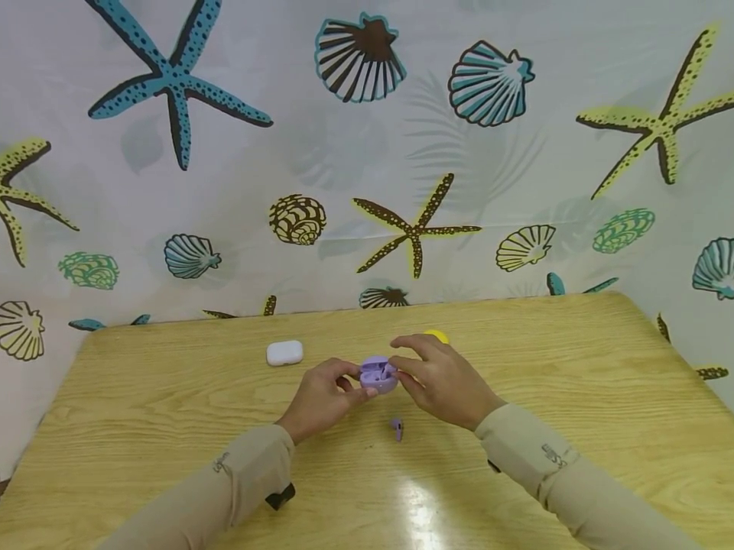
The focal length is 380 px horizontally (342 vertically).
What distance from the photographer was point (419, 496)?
1.560ft

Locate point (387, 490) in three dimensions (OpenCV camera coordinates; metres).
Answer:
(0.025, 0.297, 0.481)

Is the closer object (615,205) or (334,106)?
(334,106)

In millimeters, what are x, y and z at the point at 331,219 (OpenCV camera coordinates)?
(-52, -89, 555)

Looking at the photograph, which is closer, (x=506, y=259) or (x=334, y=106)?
(x=334, y=106)

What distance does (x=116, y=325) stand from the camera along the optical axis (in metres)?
0.666

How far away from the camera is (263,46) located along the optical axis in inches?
14.33

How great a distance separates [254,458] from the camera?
365 mm

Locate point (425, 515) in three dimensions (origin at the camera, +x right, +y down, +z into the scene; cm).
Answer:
(6.8, 31.6, 46.2)

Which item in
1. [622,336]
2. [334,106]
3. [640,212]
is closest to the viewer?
[334,106]

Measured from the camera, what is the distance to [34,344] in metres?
0.530

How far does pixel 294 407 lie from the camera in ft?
1.428

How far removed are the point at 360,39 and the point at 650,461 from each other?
2.163 ft

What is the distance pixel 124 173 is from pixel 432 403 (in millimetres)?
479

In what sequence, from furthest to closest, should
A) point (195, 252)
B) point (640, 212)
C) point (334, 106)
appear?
point (640, 212)
point (195, 252)
point (334, 106)

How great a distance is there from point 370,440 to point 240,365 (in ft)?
0.804

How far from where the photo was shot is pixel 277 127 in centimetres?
43.2

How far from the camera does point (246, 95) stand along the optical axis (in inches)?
15.59

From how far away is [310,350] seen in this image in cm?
63.7

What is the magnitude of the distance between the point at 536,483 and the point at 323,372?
241 millimetres

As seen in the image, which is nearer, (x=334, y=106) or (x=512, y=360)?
(x=334, y=106)

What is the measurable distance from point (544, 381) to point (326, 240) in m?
0.408

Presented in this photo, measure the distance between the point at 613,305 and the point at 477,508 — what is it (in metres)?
0.479
